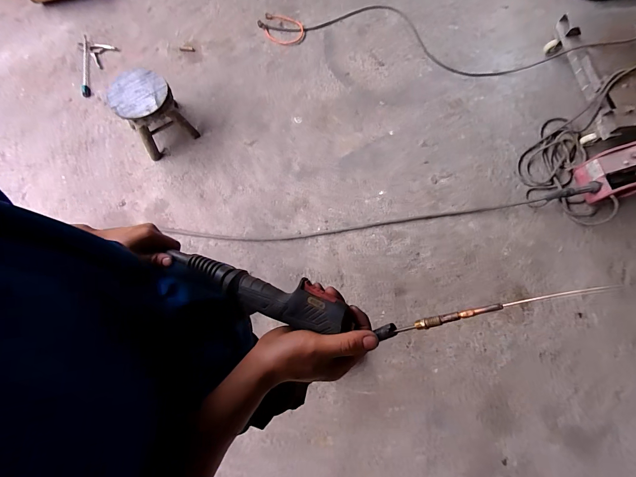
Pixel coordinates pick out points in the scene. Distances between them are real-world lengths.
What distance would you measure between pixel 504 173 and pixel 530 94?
1.906 feet

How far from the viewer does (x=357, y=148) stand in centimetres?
168.4

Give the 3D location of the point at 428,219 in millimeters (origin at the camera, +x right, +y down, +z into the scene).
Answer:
(567, -97, 1581)

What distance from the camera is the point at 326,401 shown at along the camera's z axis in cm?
136.3

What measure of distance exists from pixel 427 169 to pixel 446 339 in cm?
87.4

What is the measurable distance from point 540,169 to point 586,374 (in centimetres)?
102.9

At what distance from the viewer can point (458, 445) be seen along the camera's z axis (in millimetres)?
1319

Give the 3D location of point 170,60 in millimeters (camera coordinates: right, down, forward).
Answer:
(-862, -1040, 1805)

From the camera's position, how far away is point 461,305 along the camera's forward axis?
1473 mm

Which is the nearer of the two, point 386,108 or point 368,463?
point 368,463

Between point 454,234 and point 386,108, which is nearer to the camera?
point 454,234

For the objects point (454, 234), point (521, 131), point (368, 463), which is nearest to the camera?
point (368, 463)

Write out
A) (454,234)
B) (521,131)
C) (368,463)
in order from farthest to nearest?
(521,131), (454,234), (368,463)

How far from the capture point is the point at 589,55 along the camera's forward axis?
164.3 centimetres

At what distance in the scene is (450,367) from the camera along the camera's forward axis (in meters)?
1.39

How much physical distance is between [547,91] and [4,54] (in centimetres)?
317.4

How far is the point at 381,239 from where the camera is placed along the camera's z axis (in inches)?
60.27

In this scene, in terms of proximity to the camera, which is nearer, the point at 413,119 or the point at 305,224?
the point at 305,224

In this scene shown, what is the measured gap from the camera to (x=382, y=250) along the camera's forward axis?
152.1cm

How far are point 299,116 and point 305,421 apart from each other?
154.6 centimetres

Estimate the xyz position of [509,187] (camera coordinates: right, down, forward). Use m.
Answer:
(1.013, -0.271, 1.640)

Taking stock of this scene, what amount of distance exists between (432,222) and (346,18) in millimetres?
1480

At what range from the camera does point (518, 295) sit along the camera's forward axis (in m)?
1.47
